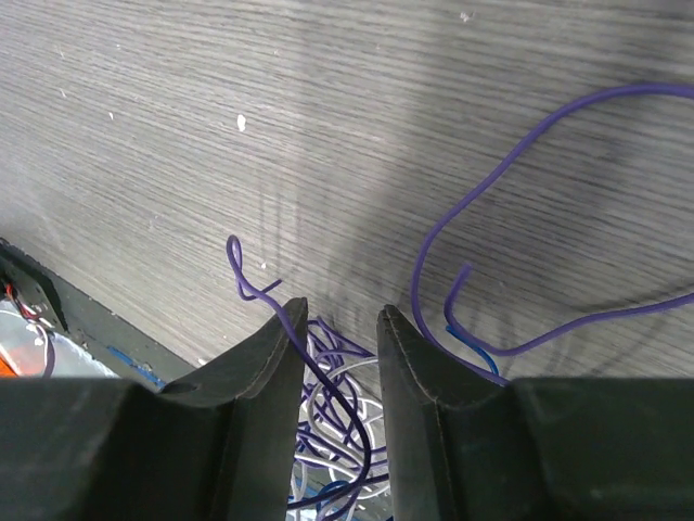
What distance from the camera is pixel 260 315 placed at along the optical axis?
0.206 m

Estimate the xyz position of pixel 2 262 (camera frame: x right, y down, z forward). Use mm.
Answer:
(-319, 2, 387)

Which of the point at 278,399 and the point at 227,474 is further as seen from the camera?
the point at 278,399

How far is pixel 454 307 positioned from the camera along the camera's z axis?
0.450ft

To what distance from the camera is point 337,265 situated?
0.516 feet

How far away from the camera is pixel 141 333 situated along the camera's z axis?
0.312 metres

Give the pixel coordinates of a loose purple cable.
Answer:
(458, 207)

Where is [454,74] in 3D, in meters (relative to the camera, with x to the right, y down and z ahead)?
(0.025, -0.044, 0.100)

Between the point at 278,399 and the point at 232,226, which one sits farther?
the point at 232,226

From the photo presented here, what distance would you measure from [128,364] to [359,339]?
27.9 centimetres

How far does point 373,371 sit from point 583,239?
104 millimetres

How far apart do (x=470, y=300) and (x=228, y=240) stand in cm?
10.5

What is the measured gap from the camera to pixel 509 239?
0.115 meters

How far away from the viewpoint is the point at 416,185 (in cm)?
12.1

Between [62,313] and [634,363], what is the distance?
0.444 metres

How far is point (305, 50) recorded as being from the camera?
4.64 inches

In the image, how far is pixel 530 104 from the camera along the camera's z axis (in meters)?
0.094
